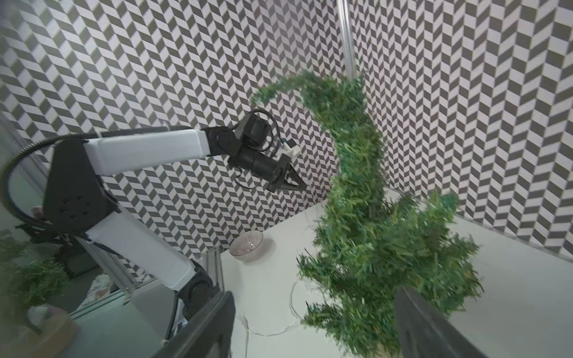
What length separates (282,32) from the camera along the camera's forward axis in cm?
67.9

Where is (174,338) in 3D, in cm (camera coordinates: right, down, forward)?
(-3.7, 4.7, 6.4)

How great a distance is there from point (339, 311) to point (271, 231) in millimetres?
535

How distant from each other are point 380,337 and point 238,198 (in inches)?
29.19

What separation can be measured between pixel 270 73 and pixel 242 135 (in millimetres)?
356

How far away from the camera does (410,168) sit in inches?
27.47

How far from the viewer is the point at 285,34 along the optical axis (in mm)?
686

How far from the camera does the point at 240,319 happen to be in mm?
473

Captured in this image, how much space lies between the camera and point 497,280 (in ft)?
1.389

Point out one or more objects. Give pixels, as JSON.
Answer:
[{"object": "tree", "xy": [366, 236]}]

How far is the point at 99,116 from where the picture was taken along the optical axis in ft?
1.844

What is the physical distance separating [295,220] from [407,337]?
0.684 metres

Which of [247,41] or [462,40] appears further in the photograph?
[247,41]

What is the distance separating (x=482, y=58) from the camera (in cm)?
43.2

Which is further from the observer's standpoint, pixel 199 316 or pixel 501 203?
pixel 501 203

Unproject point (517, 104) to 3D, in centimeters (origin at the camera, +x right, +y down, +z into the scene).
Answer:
(46.4, -14.6, 40.7)

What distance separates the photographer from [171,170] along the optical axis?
0.657 metres

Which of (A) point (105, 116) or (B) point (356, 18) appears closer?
(A) point (105, 116)
